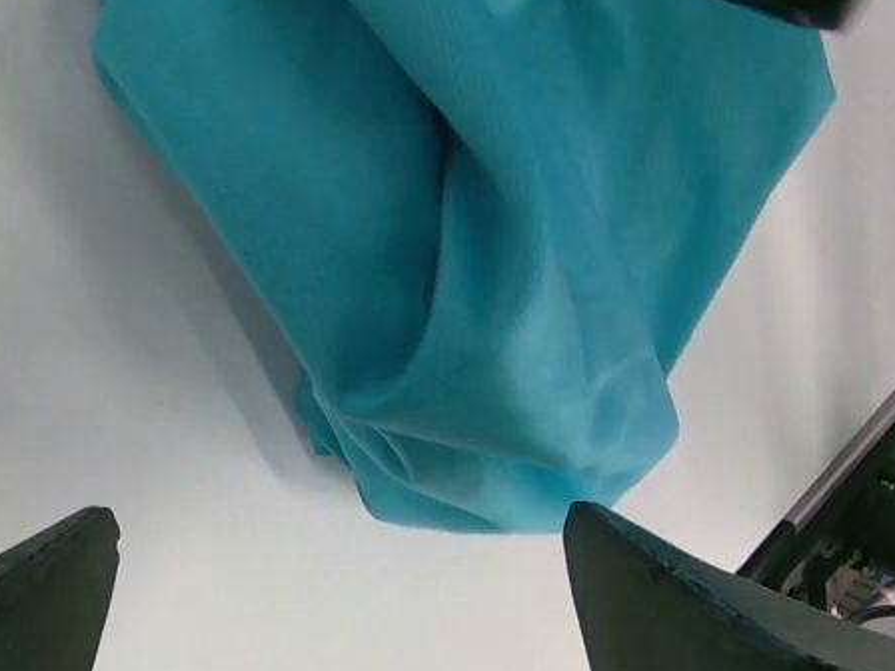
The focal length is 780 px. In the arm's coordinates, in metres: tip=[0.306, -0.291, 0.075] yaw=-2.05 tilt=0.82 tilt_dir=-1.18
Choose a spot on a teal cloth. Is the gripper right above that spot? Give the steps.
Teal cloth: pixel (528, 300)
Spot straight below the gripper: (194, 441)
Gap right in the picture ≈ 0.039 m
Gap up in the picture ≈ 0.040 m
Picture right, in the arm's axes = (cos(yaw), sin(yaw)) = (cos(-2.05), sin(-2.05)) = (-0.461, -0.887)
Picture up, in the arm's axes = (-sin(yaw), cos(yaw)) = (0.887, -0.461)
Move = gap right × picture right + gap up × picture up = 0.039 × (-0.461, -0.887) + 0.040 × (0.887, -0.461) = (0.018, -0.053) m
New position = tip + move = (0.306, -0.291) + (0.018, -0.053) = (0.324, -0.344) m
Distance to move = √(0.018² + (-0.053)²) = 0.056 m
Lined up (within 0.02 m)? 0.056 ≥ 0.02, so no
